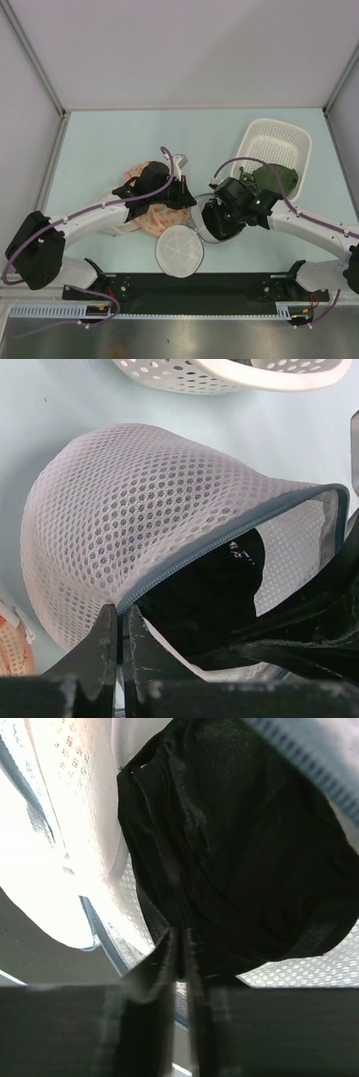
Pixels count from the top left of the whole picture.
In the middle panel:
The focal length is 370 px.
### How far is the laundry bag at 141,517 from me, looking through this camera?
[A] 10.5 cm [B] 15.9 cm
B

